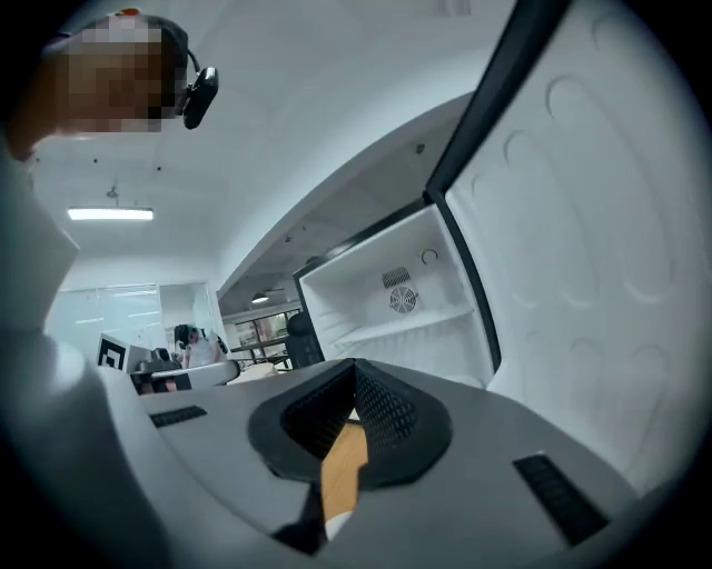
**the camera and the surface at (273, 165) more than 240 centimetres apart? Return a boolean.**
False

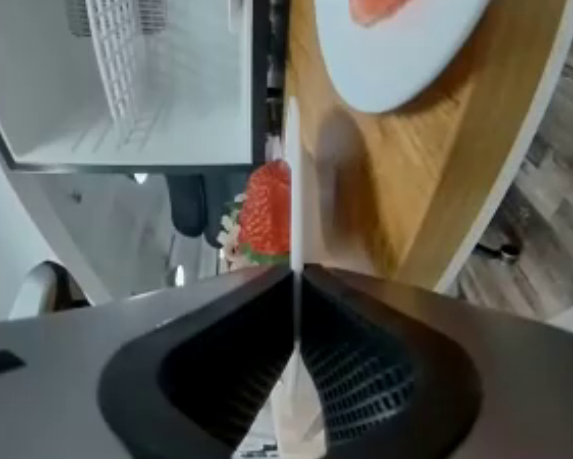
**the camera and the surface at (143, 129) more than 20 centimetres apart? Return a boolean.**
True

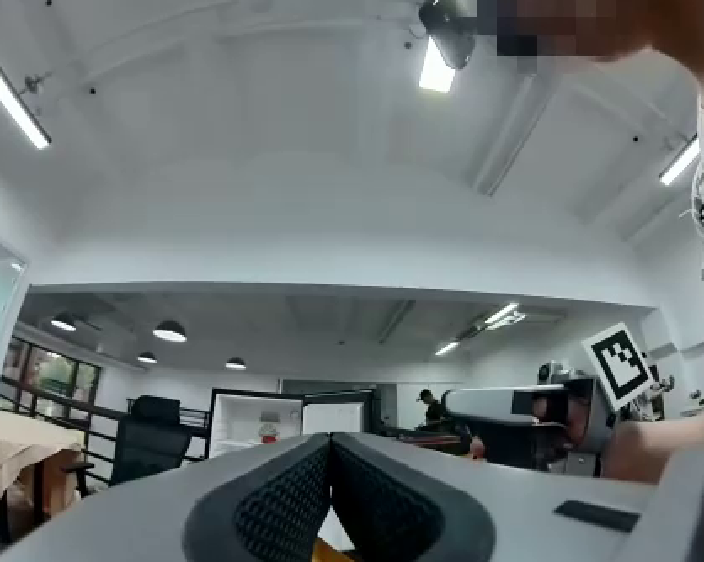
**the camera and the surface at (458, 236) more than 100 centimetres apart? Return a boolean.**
True

